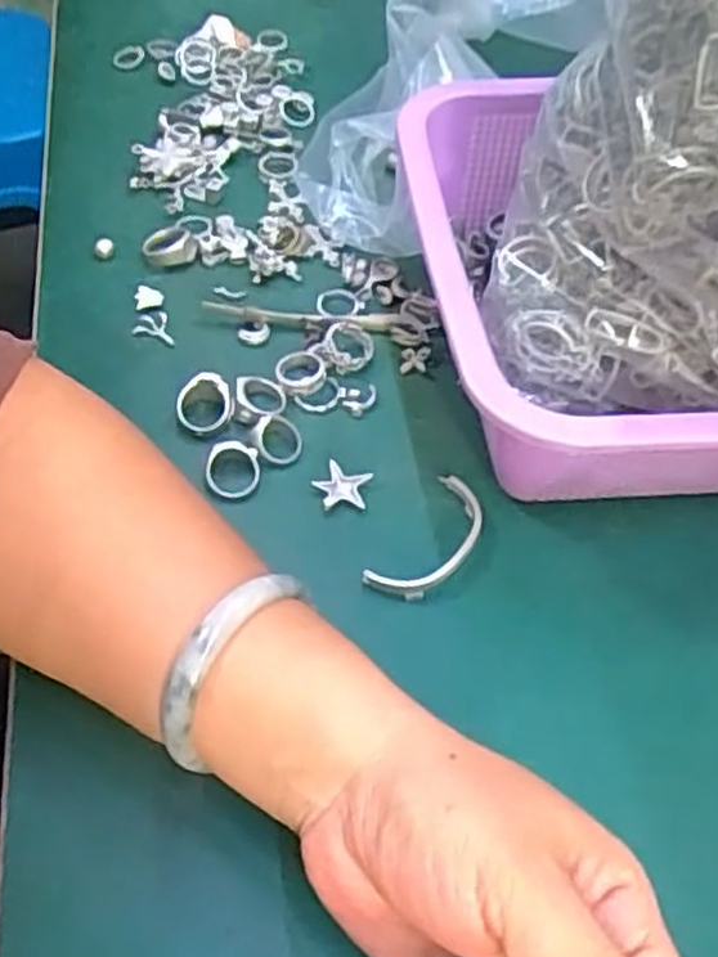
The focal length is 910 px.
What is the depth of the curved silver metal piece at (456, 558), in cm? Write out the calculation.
Edges: (467, 484), (379, 592)
True span ≈ 5.7 cm
Span in the image = √((467 - 379)² + (592 - 484)²) = 139 px
Distance from the camera = focal length × true span / span in the image = 910 × 5.7 / 139 = 37.3 cm
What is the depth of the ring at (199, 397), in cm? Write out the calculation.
Edges: (203, 371), (203, 437)
True span ≈ 3.0 cm
Span in the image = 437 - 371 = 66 px
Distance from the camera = focal length × true span / span in the image = 910 × 3.0 / 66 = 41.4 cm
